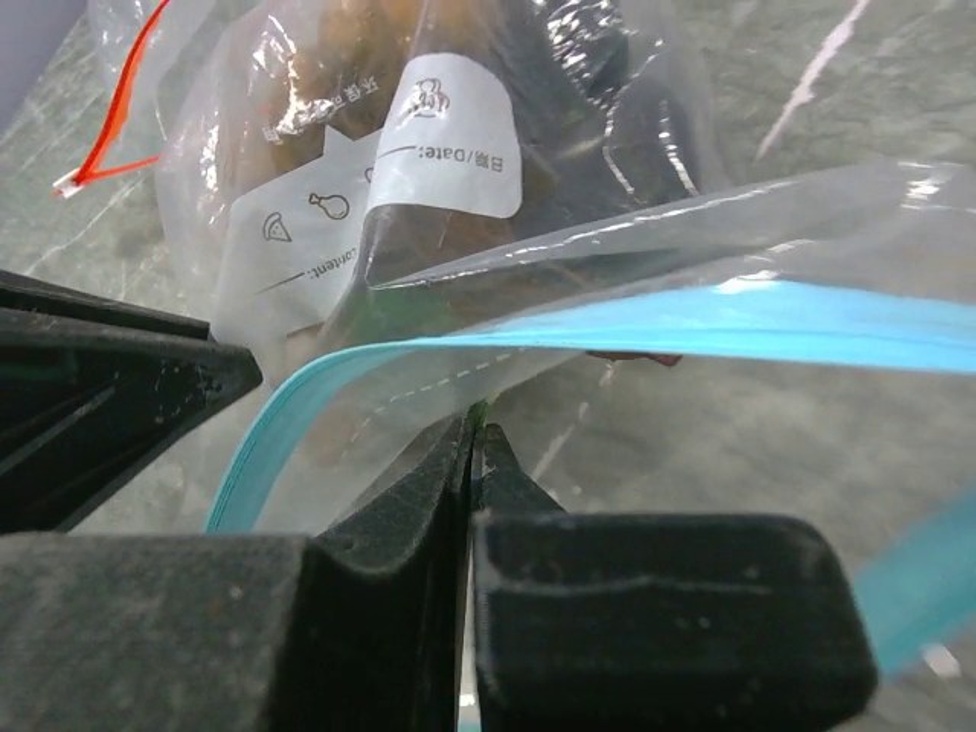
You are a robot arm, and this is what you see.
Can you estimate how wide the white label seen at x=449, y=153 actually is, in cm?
3.2cm

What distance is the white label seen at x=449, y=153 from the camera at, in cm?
13.5cm

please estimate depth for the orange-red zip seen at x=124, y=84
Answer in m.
0.277m

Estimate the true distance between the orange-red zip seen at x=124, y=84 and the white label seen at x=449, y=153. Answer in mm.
232mm

